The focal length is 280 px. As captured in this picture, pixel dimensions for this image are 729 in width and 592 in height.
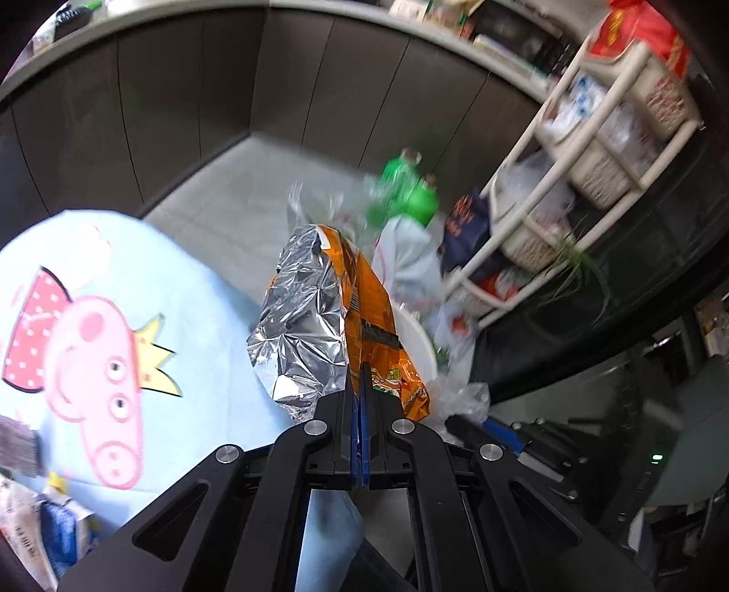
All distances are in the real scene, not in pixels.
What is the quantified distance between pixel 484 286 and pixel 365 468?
2.896 feet

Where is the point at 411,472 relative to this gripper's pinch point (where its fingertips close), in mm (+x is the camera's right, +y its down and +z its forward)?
(15, 10, -65)

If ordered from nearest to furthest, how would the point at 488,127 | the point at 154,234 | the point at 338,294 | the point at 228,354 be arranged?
the point at 338,294 → the point at 228,354 → the point at 154,234 → the point at 488,127

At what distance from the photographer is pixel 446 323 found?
89.7 cm

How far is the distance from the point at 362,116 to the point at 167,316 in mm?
1134

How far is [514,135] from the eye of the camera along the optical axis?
31.08 inches

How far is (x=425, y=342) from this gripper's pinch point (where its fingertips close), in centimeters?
23.5

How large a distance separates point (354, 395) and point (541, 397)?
1272 mm

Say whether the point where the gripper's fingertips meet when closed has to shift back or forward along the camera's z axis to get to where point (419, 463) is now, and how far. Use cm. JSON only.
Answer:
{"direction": "back", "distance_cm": 6.7}

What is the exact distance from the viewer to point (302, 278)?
14.5 cm

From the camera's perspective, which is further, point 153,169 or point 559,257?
point 153,169

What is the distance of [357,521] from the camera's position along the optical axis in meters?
0.174

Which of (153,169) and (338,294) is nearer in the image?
(338,294)

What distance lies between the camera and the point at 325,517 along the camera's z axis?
15.1cm

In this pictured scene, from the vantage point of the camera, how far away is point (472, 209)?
801 mm

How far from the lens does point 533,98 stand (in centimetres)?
63.6

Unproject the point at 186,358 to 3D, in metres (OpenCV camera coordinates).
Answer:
(-0.121, 0.036, 0.169)

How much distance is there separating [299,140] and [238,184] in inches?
15.06

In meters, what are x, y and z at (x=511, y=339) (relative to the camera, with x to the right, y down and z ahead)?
(0.510, 0.107, 0.825)

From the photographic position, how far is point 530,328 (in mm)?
749

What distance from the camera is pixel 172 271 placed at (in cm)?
19.5

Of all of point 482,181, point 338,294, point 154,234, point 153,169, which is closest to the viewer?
point 338,294

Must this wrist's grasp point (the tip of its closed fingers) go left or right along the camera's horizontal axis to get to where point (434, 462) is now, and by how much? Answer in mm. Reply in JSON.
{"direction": "right", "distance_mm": 20}

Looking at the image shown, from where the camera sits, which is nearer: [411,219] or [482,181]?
[411,219]

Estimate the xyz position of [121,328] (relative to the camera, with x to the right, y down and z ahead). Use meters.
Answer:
(-0.184, 0.017, 0.160)

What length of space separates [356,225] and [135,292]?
766mm

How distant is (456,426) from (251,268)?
2.726 ft
